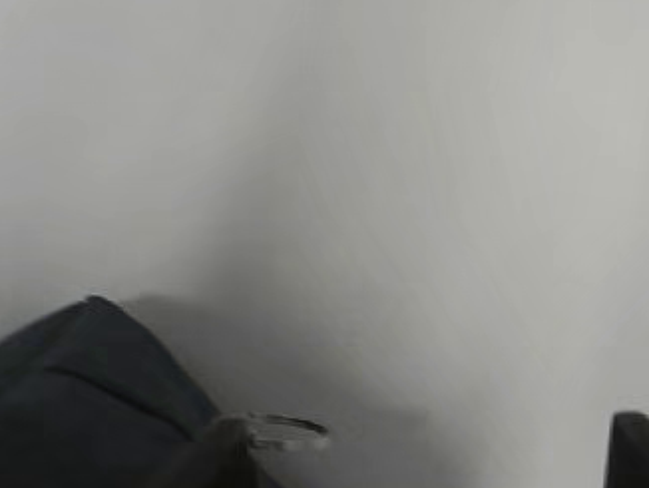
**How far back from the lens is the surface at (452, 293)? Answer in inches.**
approx. 11.6 in

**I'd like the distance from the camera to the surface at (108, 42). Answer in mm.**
approx. 336 mm

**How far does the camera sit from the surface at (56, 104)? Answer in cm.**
approx. 33.8 cm

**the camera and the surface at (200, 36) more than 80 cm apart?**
no

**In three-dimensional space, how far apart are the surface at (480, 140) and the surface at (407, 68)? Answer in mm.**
approx. 33 mm

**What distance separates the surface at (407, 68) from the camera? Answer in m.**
approx. 0.307 m

